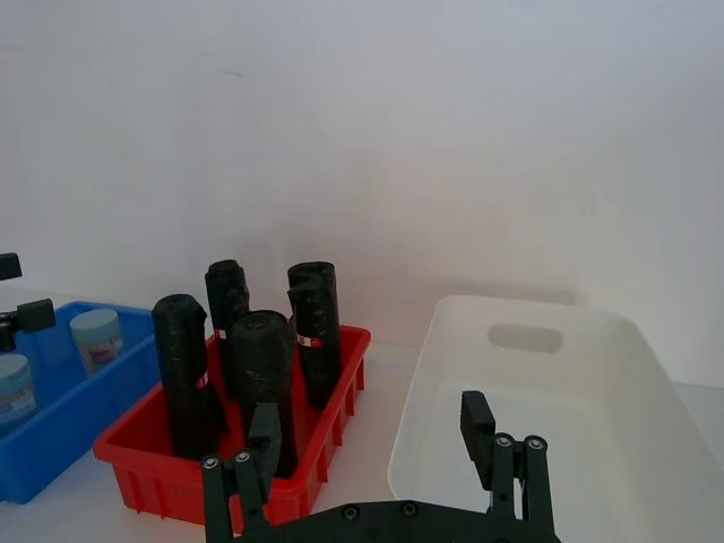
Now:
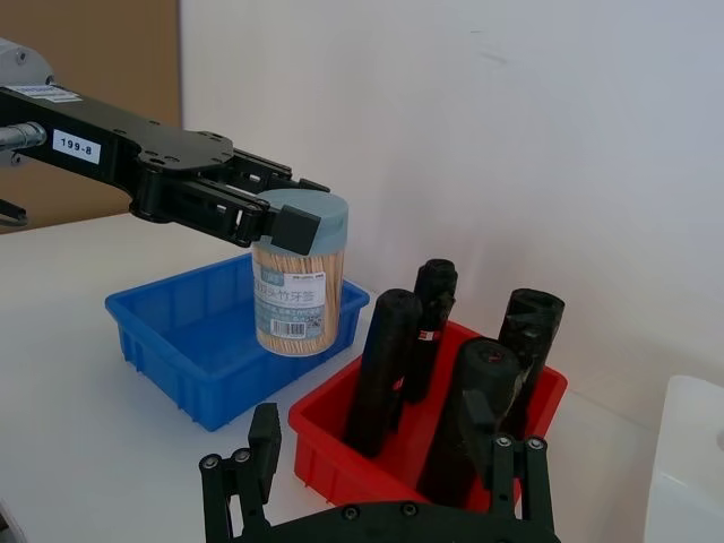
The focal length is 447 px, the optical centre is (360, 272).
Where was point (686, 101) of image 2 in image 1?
[383, 80]
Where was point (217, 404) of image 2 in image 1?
[20, 471]
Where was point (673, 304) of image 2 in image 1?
[435, 244]
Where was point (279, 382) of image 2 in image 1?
[102, 429]
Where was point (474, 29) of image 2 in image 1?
[206, 53]
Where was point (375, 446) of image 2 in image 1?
[205, 449]
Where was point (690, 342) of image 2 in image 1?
[456, 270]
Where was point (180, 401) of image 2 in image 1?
out of view
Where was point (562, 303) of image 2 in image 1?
[332, 265]
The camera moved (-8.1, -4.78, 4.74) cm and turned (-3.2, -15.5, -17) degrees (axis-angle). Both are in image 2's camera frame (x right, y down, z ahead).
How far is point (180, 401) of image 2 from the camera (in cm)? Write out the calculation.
Same point in image 1: out of view, so can't triangulate
Depth by eye ≈ 42.0 cm
